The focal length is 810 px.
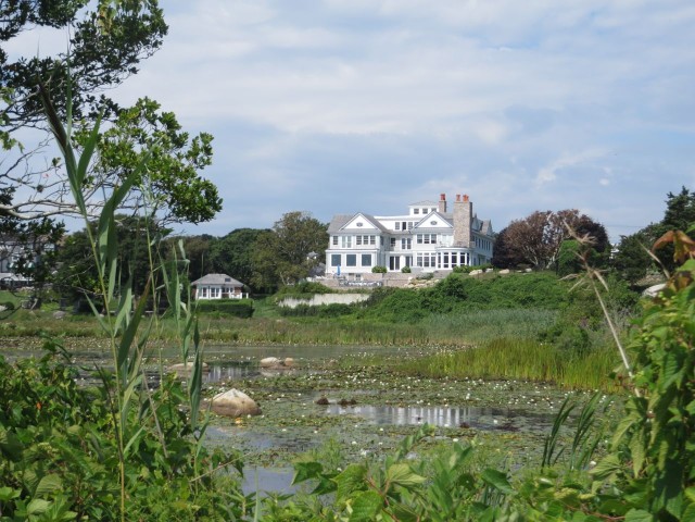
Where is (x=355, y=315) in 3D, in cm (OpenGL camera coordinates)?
(51, -346, -5125)

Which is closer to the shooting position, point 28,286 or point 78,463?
point 78,463

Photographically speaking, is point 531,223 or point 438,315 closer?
point 438,315

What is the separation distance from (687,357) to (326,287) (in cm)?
6196

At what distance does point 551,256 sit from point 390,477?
70.9 metres

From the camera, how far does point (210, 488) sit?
3.25 m

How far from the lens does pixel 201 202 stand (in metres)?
8.79

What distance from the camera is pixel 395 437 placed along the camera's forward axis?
11000 millimetres

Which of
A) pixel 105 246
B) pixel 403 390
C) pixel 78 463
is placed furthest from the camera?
pixel 403 390

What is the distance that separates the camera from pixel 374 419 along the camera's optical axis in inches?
513

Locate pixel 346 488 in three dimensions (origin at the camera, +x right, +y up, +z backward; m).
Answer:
(0.00, -0.60, -2.16)

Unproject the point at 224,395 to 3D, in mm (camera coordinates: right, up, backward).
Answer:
(-2015, -2192, -13281)

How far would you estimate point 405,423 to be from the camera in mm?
12500

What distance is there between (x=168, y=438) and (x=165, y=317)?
872 mm

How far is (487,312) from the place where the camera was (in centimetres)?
3634

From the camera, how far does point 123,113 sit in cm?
854

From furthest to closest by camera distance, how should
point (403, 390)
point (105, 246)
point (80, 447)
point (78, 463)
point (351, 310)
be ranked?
point (351, 310)
point (403, 390)
point (80, 447)
point (78, 463)
point (105, 246)

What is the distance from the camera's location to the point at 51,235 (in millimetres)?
8273

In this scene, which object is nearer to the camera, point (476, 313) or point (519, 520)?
point (519, 520)

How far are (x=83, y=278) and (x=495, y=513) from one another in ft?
23.0

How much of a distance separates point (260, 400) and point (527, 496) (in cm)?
1301

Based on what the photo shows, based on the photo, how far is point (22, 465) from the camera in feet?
8.84

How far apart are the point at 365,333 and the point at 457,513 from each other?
32314 mm
